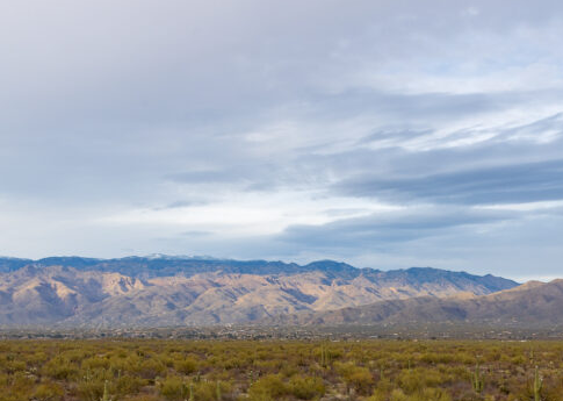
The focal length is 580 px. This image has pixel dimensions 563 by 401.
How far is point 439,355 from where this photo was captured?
40221 millimetres

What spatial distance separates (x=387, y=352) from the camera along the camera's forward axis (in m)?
44.3

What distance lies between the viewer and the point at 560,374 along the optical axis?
91.6 ft

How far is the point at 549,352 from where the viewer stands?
44.3m

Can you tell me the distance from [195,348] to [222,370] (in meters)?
20.7

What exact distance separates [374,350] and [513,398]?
2714 cm

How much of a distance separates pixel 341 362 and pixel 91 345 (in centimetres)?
2948

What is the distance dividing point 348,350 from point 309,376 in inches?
760

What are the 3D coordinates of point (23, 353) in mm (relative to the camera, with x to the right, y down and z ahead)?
(-19080, 11709, 42929)

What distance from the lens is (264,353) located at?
41867 mm

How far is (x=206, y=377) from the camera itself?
28492mm

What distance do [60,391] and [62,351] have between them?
76.2 ft

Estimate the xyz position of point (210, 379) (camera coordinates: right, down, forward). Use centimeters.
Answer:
(-348, 903, 2791)

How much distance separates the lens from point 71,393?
24418mm

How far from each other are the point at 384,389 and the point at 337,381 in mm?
4972

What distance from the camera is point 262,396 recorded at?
1987cm

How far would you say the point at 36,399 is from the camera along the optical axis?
2276cm

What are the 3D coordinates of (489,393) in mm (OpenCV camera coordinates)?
(8896, 8312, 23218)
